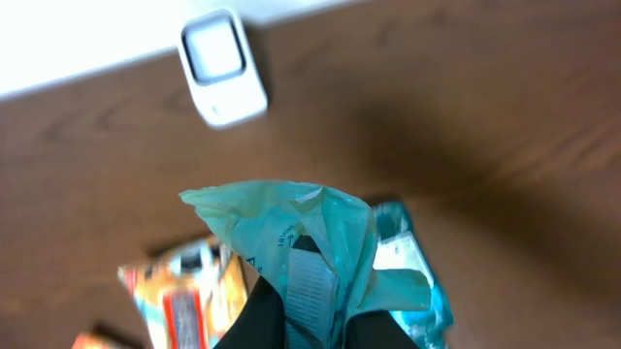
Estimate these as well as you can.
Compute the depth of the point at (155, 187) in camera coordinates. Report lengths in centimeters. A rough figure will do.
43
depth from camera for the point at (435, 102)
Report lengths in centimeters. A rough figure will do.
42
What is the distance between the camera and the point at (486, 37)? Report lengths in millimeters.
438
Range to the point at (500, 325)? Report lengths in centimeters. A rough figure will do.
32
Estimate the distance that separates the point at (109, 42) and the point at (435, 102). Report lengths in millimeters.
483
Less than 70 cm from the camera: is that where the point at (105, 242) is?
yes
